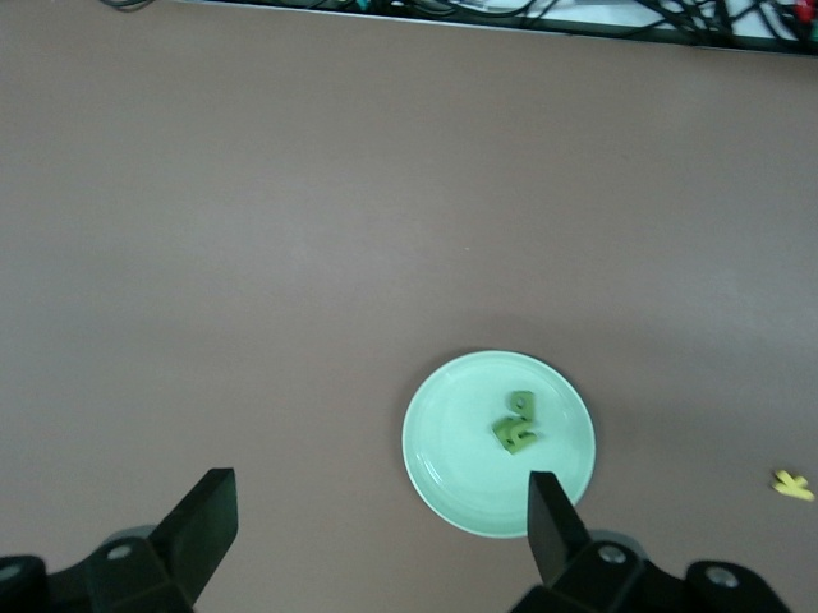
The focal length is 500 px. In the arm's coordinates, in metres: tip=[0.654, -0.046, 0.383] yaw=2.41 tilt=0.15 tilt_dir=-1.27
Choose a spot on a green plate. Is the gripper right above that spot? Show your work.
Green plate: at (447, 436)
Spot straight below the gripper: (449, 366)
Error right in the picture ≈ -0.005 m
Error up in the picture ≈ -0.080 m
Picture right, in the arm's axes = (cos(yaw), sin(yaw)) = (cos(2.41), sin(2.41)) = (-0.744, 0.668)
Picture up, in the arm's axes = (-sin(yaw), cos(yaw)) = (-0.668, -0.744)
Move = error right × picture right + error up × picture up = -0.005 × (-0.744, 0.668) + (-0.080) × (-0.668, -0.744) = (0.057, 0.056) m
Target = tip + move = (0.654, -0.046) + (0.057, 0.056) = (0.711, 0.010) m
Length of the move = √(0.057² + 0.056²) = 0.080 m
Lined up (within 0.02 m)? 0.080 ≥ 0.02, so no
